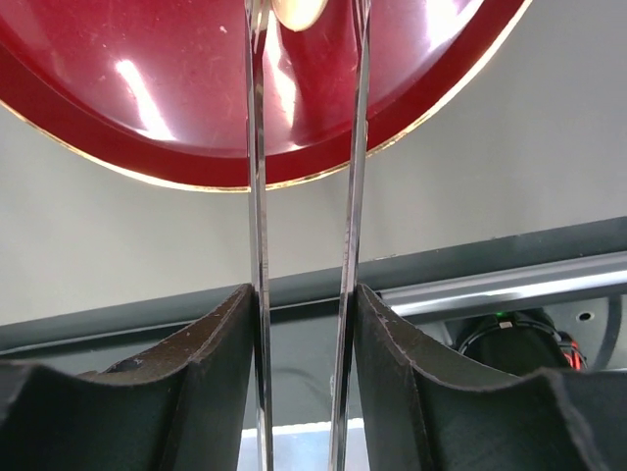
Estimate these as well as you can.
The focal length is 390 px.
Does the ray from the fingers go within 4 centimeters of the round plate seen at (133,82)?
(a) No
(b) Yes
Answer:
a
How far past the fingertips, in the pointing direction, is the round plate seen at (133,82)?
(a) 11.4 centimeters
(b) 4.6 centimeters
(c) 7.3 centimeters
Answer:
a
